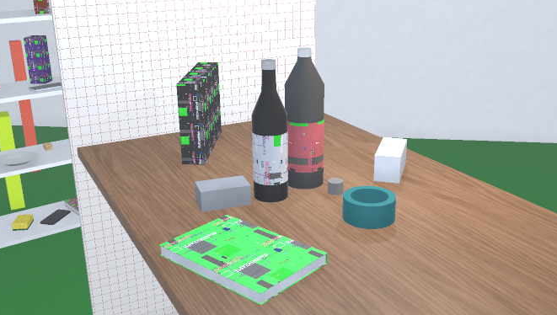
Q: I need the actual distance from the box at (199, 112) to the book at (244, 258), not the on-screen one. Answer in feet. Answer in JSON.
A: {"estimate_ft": 1.8}
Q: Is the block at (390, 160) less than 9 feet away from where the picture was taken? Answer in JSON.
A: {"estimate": true}
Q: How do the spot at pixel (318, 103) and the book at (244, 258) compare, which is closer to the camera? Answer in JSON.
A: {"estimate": "book at (244, 258)"}
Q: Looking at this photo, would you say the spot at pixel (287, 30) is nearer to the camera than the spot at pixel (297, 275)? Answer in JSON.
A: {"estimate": false}
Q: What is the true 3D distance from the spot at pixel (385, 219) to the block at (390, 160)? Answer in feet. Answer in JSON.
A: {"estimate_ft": 0.8}
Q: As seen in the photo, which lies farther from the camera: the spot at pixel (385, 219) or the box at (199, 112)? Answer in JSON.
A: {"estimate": "box at (199, 112)"}
